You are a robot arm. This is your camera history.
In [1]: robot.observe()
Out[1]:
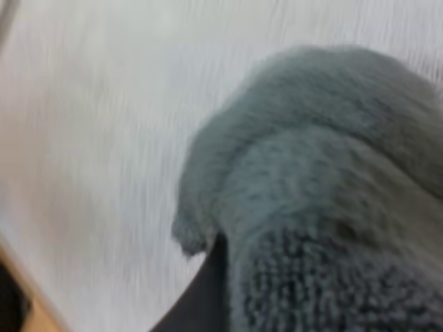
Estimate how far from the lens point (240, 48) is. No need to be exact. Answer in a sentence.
Measured from the camera, point (240, 48) is 30 cm away.
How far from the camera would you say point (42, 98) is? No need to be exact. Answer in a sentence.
Measured from the camera, point (42, 98) is 42 cm away.
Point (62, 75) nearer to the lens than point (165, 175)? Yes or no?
No
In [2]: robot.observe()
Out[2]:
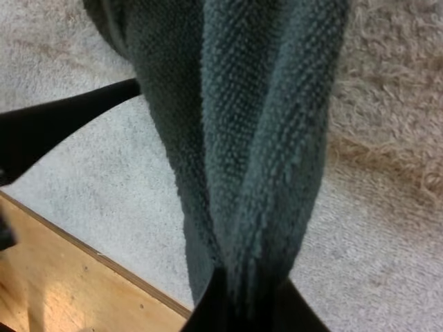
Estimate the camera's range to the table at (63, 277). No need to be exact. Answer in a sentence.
The camera's distance to the table at (63, 277) comes out to 35 cm.
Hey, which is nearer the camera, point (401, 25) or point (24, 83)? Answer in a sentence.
The nearer to the camera, of point (401, 25) and point (24, 83), is point (401, 25).
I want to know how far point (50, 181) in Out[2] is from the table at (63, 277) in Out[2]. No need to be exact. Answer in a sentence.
In the real scene, point (50, 181) in Out[2] and the table at (63, 277) in Out[2] are separated by 8 cm, point to point.
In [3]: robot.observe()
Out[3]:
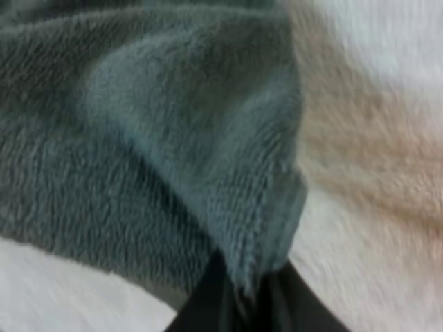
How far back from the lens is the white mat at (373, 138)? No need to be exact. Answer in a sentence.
Measured from the camera, the white mat at (373, 138) is 20 cm away.
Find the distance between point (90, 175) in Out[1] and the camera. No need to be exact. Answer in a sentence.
The scene depth at point (90, 175) in Out[1] is 37 cm.
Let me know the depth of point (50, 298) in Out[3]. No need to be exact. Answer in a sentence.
Point (50, 298) in Out[3] appears at a camera distance of 35 cm.
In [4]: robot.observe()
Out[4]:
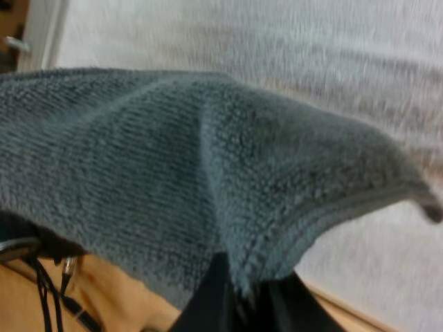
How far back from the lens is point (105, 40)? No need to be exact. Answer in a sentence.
The camera's distance to point (105, 40) comes out to 56 cm.
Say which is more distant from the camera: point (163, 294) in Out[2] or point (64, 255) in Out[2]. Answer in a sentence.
Looking at point (163, 294) in Out[2] and point (64, 255) in Out[2], the one further back is point (64, 255) in Out[2].
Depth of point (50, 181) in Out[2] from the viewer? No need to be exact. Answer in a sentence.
The camera sees point (50, 181) in Out[2] at a depth of 32 cm.
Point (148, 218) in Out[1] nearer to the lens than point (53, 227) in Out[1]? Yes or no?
Yes
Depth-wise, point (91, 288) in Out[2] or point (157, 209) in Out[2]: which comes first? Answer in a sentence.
Between point (91, 288) in Out[2] and point (157, 209) in Out[2], the lens is nearest to point (157, 209) in Out[2].
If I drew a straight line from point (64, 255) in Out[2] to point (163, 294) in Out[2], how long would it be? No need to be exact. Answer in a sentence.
The actual distance between point (64, 255) in Out[2] and point (163, 294) in Out[2] is close to 10 cm.
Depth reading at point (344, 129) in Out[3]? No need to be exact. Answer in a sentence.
Point (344, 129) in Out[3] lies at roughly 19 cm from the camera.
